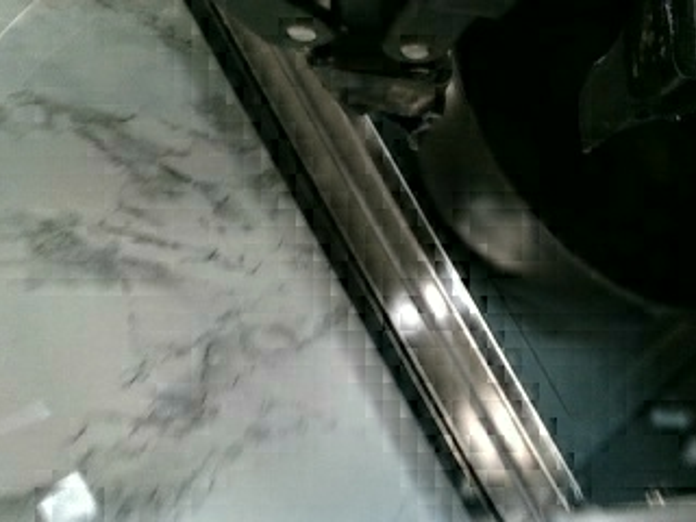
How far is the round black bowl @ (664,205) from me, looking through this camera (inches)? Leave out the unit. 11.1
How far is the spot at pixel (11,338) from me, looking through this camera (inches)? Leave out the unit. 8.5
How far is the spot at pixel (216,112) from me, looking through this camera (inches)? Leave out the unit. 10.6
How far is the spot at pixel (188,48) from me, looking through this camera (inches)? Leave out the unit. 10.8
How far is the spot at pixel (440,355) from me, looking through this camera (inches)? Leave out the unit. 9.5
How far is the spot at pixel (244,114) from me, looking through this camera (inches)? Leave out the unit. 10.8
